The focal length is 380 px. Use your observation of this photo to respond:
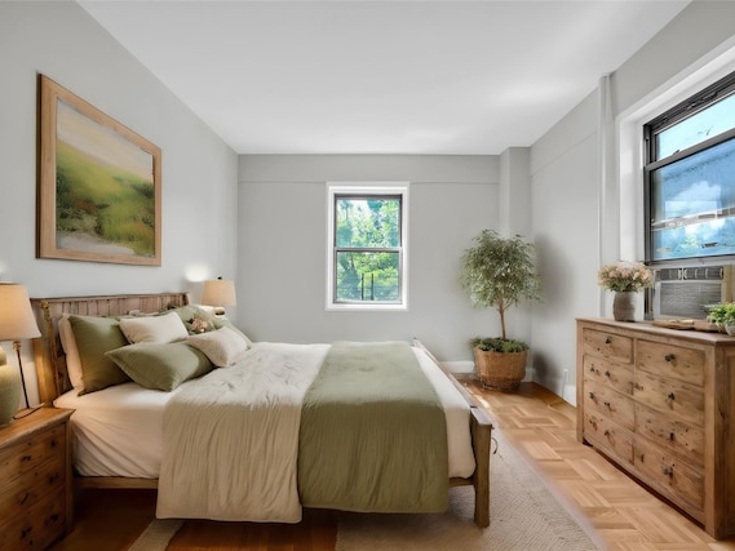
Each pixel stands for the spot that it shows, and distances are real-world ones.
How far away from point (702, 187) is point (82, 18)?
156 inches

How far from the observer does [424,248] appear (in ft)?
15.9

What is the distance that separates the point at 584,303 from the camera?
3438mm

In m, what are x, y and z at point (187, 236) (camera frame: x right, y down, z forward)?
(-1.68, -0.36, 3.64)

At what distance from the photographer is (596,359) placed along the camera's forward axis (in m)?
2.66

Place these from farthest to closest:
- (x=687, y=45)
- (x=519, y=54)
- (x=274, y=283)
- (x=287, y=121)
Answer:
(x=274, y=283), (x=287, y=121), (x=519, y=54), (x=687, y=45)

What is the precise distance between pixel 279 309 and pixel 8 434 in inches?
132

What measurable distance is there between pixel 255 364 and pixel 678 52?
338 centimetres

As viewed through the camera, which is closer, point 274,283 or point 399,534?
point 399,534

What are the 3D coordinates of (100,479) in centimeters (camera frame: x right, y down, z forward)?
(-130, 99, 189)

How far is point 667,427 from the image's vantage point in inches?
80.3

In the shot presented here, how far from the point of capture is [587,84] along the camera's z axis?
10.3ft

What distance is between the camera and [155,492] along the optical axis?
7.43 feet

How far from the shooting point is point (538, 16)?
2.32 m

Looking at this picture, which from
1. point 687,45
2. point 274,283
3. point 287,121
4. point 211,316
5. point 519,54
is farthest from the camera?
point 274,283

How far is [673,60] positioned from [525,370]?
303cm

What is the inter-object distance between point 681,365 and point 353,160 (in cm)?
392

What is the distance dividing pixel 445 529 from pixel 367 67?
3.02 meters

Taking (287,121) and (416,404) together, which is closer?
(416,404)

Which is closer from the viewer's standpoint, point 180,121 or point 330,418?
point 330,418

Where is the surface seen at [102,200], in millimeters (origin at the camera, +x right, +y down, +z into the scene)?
(-1708, -484, 2520)

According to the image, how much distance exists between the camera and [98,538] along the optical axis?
183 centimetres

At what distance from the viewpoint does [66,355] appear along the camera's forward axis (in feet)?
6.88
